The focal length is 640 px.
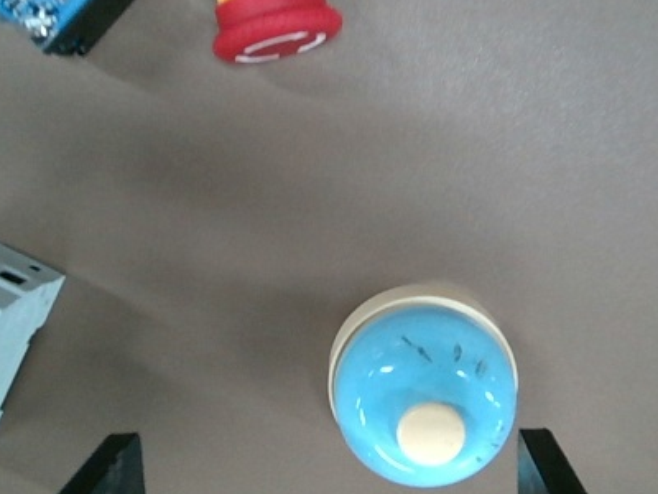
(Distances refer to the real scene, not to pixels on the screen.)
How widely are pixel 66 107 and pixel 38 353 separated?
86 mm

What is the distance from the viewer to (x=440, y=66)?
20.0cm

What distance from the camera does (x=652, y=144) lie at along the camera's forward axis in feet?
0.66

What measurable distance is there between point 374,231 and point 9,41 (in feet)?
0.43

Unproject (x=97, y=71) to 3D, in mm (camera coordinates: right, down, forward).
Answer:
(-74, -57, 206)

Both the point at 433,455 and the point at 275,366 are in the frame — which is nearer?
the point at 433,455

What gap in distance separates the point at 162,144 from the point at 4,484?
139 millimetres

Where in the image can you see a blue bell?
(425, 386)

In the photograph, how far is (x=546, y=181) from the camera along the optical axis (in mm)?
207

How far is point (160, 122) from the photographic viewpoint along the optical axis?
209mm

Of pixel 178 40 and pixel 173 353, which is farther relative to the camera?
pixel 173 353

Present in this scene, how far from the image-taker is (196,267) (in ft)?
0.72

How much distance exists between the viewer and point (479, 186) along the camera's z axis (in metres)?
0.21

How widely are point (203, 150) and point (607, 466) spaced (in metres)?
0.18

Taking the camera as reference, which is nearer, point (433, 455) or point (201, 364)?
point (433, 455)

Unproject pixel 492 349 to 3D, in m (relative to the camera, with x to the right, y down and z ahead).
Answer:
(0.051, 0.032, 0.195)

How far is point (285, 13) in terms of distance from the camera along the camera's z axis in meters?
0.17

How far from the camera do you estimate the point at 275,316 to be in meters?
0.22
